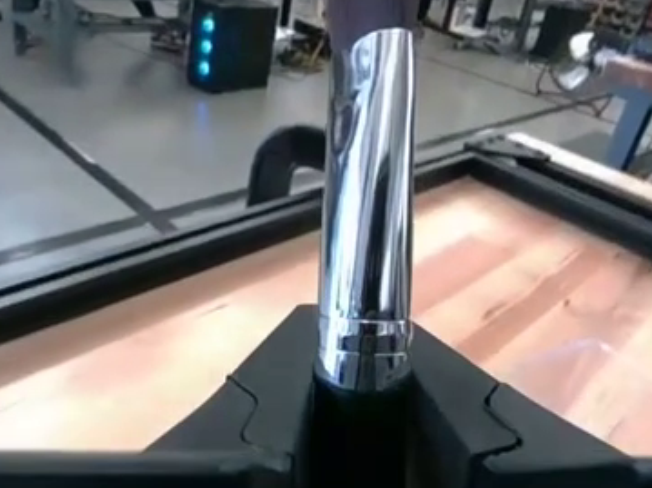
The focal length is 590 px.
Input: The spot at pixel <113, 75> vs the spot at pixel <106, 448>: how much deeper into the scene is the first?
Output: Approximately 293.1 cm
Input: The spot at pixel <565, 396> vs the spot at pixel <462, 387>: how much deeper into the scene is the first?
Output: Approximately 22.0 cm
Input: The spot at pixel <171, 82> vs the spot at pixel <153, 158>: how much deeper into the scene is the first?
Output: Approximately 86.2 cm
Input: Based on this photo, what's the distance between the spot at pixel <106, 448> and the silver ferrule at <365, 213>?
Output: Approximately 18.7 cm
Input: What's the distance to the silver ferrule at <365, 213> from the camera position?
Output: Approximately 7.1 cm
Input: how far away is the spot at pixel <171, 82> from the spot at pixel <565, 396>
Output: Approximately 321.3 cm
Input: how far away is the spot at pixel <389, 338> from the spot at pixel <113, 75>
Output: Approximately 342.1 cm
